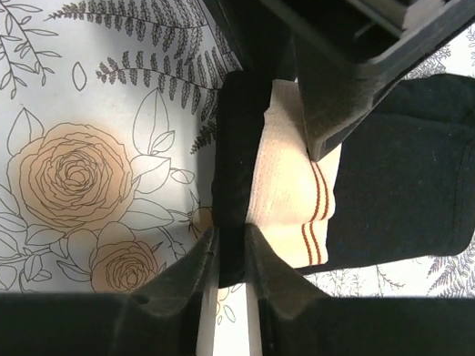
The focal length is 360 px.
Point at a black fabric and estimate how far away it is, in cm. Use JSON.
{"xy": [408, 186], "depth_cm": 19.4}
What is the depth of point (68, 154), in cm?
12.6
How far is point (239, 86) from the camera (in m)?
0.139
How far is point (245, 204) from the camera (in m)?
0.135
